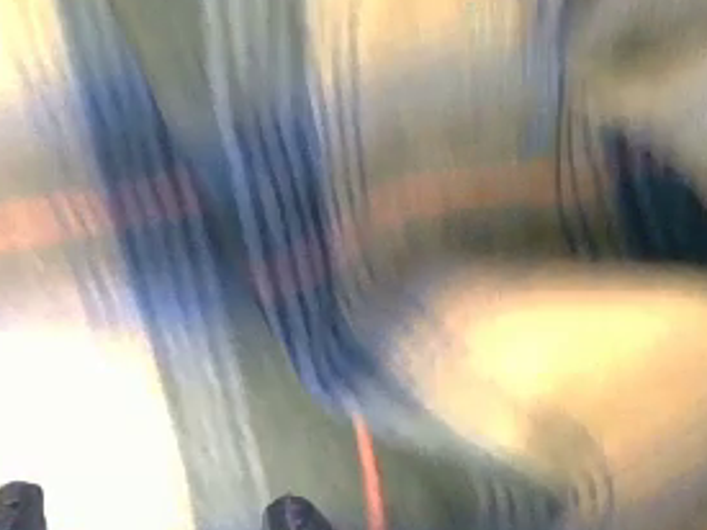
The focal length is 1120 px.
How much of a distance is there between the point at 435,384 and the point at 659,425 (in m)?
0.045

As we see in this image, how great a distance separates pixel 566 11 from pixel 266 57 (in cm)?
5.0

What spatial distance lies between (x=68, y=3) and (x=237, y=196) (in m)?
0.045

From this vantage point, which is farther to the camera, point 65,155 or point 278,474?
point 278,474

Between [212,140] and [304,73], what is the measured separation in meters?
0.020

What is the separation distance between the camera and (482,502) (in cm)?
22.0

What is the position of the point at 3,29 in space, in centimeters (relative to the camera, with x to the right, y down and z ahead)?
(-6.3, -4.2, 19.7)

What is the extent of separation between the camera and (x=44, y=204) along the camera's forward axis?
0.209 m

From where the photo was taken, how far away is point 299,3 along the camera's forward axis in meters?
0.195

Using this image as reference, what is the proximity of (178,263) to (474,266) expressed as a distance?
55 millimetres

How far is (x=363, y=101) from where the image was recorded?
200 millimetres

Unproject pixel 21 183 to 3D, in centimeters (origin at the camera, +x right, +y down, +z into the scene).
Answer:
(-6.3, -1.6, 20.8)

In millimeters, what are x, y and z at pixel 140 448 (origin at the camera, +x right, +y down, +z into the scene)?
(-45, 39, 229)

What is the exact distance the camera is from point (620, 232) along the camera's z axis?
0.653 feet

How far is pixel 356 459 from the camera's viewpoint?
226 millimetres

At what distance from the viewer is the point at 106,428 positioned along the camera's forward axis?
8.93 inches

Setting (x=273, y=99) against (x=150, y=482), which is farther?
(x=150, y=482)

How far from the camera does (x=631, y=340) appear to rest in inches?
7.10

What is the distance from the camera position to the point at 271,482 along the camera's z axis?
23.0 cm

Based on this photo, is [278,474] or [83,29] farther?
[278,474]

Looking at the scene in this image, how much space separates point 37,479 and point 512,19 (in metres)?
0.134
